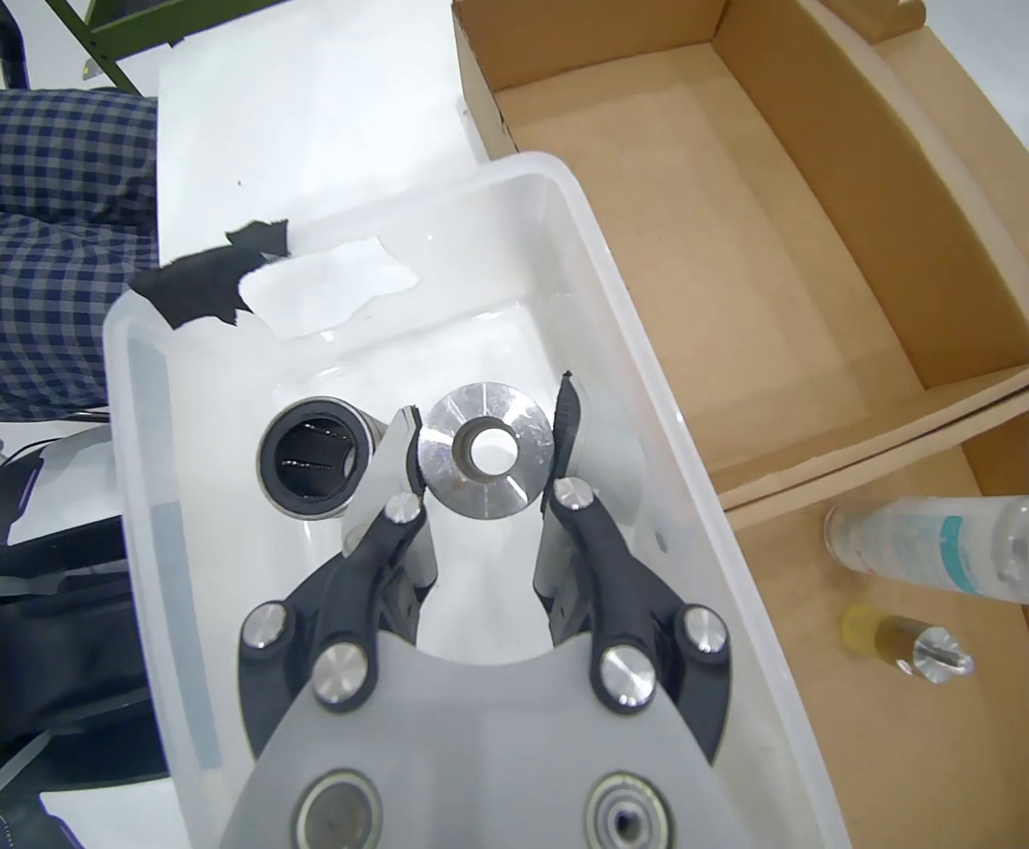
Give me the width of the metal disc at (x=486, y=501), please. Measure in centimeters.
approx. 4 cm

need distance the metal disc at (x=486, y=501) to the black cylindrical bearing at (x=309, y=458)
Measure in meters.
approx. 0.12 m

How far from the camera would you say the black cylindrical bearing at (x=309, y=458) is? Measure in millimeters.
approx. 182 mm

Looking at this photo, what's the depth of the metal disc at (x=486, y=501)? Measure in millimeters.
approx. 106 mm

